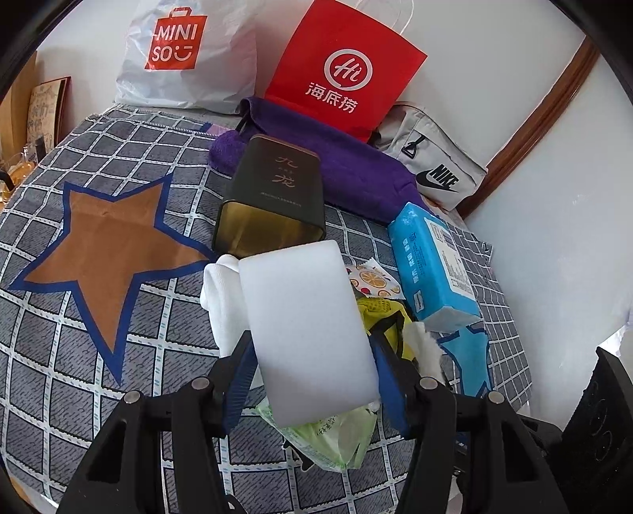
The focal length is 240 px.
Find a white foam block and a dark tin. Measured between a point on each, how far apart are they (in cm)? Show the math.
White foam block: pixel (305, 328), depth ≈ 10.1 cm
Dark tin: pixel (272, 197), depth ≈ 16.6 cm
Offset across the image ≈ 8.2 cm
Depth offset = 16.6 - 10.1 = 6.5 cm
Straight-line distance = sqrt(offset across the image^2 + depth offset^2) = sqrt(8.2^2 + 6.5^2) = 10.5 cm
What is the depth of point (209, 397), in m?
0.07
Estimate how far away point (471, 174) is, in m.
0.50
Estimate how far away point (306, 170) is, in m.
0.21
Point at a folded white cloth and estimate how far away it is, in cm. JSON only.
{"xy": [222, 301], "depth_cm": 11.9}
